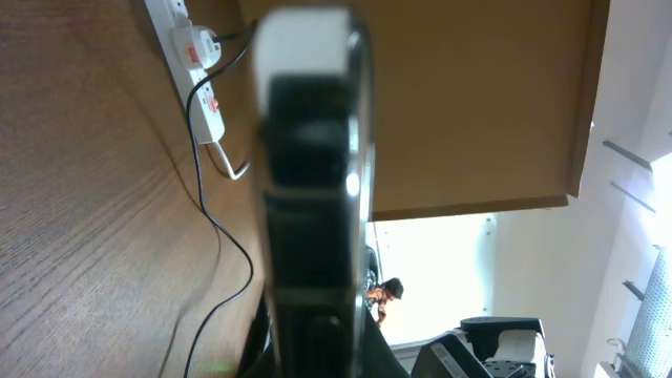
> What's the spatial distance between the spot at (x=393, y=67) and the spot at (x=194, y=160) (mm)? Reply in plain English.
The distance from the spot at (x=393, y=67) to the spot at (x=194, y=160) is 556 millimetres.
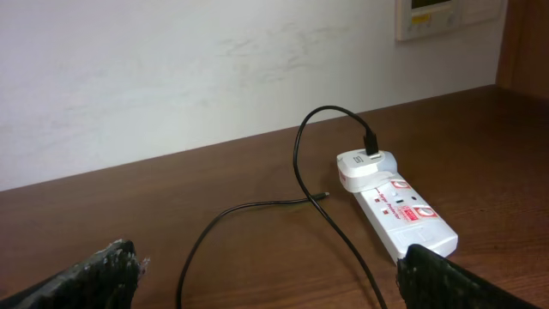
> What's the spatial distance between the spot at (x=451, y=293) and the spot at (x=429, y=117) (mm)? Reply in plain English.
The distance from the spot at (x=451, y=293) to the spot at (x=429, y=117) is 574 millimetres.
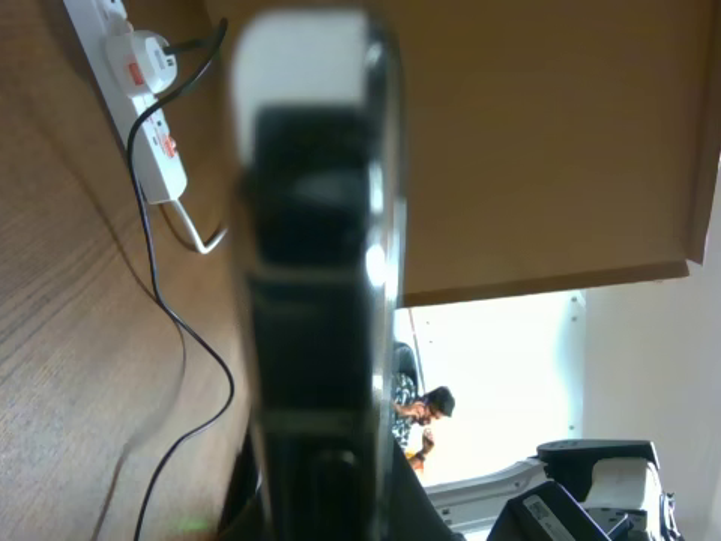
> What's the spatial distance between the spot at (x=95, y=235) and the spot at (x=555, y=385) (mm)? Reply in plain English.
The distance from the spot at (x=95, y=235) to the spot at (x=555, y=385) is 3218 millimetres.
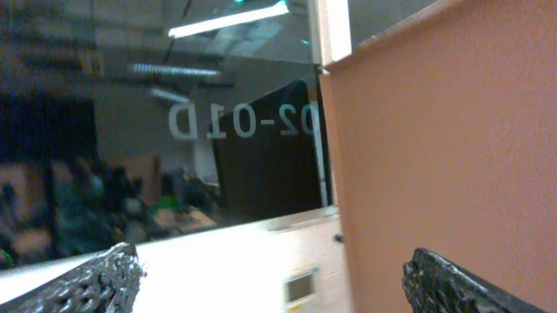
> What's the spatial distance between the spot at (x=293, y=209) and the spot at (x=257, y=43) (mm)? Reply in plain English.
The distance from the spot at (x=293, y=209) to the spot at (x=257, y=43) is 464 millimetres.
